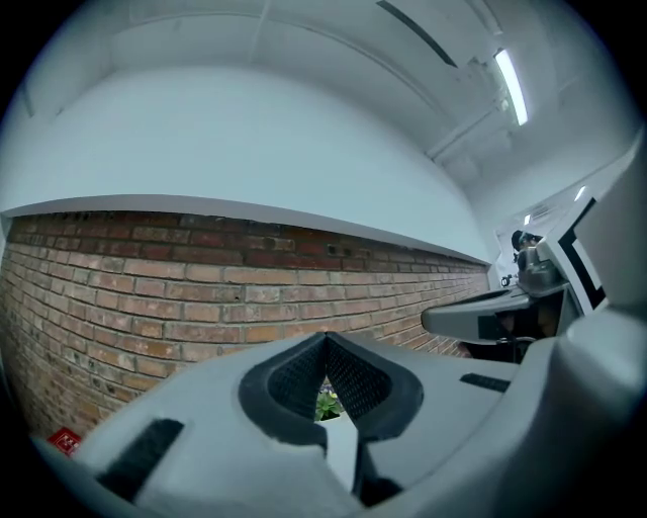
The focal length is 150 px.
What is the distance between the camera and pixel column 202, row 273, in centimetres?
Approximately 39 centimetres.

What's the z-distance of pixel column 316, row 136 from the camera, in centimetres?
Close to 60 centimetres.

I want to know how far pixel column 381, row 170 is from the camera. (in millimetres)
That's 752 millimetres.

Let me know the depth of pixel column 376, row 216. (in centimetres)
Maybe 59 centimetres.

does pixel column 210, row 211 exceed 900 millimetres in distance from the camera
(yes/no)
no

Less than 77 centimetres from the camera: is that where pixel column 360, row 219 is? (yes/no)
yes

